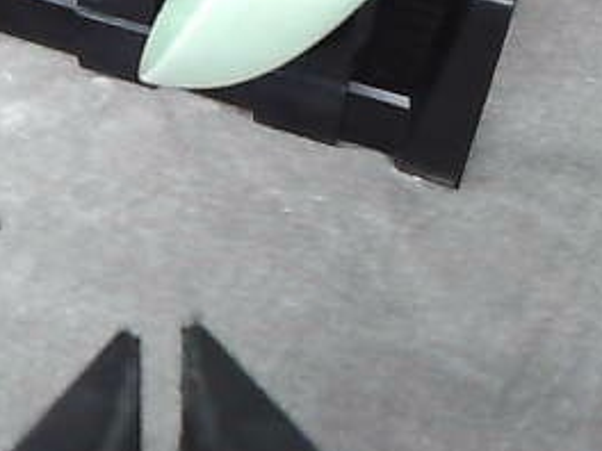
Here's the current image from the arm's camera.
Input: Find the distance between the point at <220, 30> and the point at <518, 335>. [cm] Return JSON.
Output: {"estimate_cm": 11.7}
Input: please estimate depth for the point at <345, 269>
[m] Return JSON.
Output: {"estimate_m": 0.258}
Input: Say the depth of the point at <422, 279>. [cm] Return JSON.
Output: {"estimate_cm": 25.7}
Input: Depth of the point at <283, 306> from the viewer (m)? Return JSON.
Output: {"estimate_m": 0.254}
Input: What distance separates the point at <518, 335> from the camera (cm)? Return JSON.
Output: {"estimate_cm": 25.3}
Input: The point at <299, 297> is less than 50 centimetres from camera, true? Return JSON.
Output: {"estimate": true}
